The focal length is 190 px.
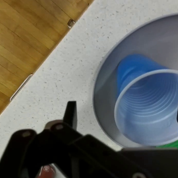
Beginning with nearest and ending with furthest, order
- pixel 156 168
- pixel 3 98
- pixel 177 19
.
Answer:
pixel 156 168
pixel 177 19
pixel 3 98

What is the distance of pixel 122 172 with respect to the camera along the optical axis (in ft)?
0.236

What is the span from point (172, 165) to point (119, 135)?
0.281 m

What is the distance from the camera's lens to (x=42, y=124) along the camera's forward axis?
0.357 m

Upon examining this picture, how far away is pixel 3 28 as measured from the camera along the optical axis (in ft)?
3.620

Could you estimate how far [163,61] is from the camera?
293 millimetres

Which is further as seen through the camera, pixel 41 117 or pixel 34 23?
pixel 34 23

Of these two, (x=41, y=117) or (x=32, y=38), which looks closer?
(x=41, y=117)

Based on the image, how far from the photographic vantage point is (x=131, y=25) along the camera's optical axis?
0.886 feet

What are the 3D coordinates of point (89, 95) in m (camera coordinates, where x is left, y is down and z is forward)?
(-0.001, 0.012, 0.326)

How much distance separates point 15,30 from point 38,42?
14.7 cm

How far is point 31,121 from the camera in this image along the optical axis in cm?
35.4

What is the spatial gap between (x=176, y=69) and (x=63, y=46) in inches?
7.22

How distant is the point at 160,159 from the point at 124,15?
0.734ft

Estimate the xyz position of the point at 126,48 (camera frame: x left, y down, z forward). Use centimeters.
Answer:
(-5.5, -6.0, 27.8)

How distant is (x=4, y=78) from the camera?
4.141ft

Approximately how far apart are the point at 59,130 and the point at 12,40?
1.164 m

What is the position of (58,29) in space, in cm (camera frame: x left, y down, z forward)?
(18.2, -35.0, 110.7)

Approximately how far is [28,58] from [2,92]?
32.9 centimetres

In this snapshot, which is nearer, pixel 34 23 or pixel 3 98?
pixel 34 23

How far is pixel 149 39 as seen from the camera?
0.274 m

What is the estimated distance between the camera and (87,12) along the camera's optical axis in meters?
0.262

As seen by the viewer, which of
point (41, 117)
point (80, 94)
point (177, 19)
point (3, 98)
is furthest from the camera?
point (3, 98)
